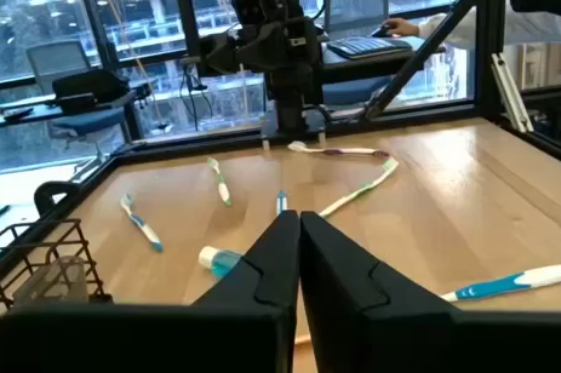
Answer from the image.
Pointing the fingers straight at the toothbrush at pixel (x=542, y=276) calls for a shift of 22.6 cm right and 14.8 cm down.
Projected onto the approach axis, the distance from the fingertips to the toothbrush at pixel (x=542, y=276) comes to 17.6 cm.
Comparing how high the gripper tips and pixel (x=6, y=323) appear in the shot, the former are higher.
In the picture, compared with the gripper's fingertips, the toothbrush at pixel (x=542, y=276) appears lower.
